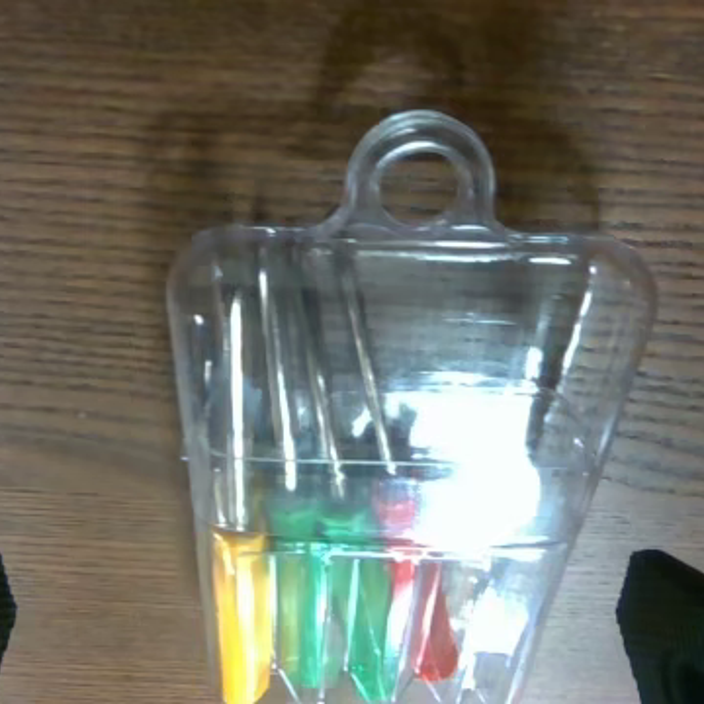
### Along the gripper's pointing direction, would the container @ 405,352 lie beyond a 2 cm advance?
Yes.

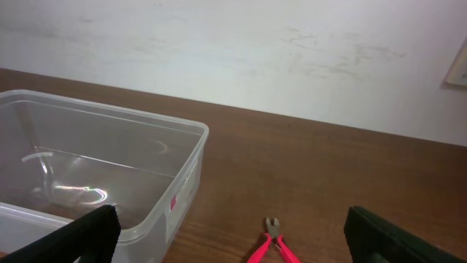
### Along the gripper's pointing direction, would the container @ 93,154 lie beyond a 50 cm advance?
No.

